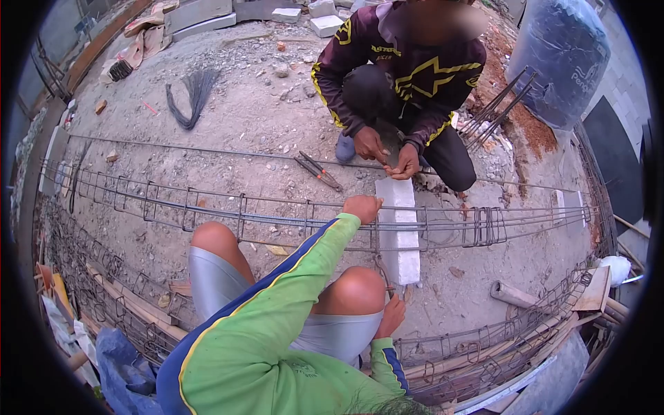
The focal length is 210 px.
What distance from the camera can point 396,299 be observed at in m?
0.51

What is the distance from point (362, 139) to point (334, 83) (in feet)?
0.64

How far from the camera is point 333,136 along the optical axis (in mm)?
908

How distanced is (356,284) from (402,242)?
301mm

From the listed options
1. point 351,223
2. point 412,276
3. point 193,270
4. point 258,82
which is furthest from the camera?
point 258,82

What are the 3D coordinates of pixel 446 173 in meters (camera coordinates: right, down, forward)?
(0.398, -0.004, 0.667)

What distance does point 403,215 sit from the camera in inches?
24.71

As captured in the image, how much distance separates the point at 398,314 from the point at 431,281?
339mm

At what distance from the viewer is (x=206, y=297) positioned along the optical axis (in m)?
0.34

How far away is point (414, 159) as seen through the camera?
582 millimetres

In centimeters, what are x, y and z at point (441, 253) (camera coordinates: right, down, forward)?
(46.6, 33.6, 77.4)

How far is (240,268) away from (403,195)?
0.51 meters

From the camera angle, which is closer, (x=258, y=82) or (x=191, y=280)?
(x=191, y=280)

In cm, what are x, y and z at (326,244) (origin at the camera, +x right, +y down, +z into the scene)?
(-1.0, 13.2, 38.3)

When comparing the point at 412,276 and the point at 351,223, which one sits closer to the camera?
the point at 351,223

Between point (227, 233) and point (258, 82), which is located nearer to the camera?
point (227, 233)

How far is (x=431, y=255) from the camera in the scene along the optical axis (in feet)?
2.51

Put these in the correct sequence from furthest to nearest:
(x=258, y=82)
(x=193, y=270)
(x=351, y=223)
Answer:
(x=258, y=82), (x=351, y=223), (x=193, y=270)

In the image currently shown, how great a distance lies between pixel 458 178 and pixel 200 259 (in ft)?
2.53

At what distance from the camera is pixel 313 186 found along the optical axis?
826 millimetres

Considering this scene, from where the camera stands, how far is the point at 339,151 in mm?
887

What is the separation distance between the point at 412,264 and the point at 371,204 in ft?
0.77

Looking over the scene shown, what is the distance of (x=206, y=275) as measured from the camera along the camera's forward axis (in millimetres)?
337
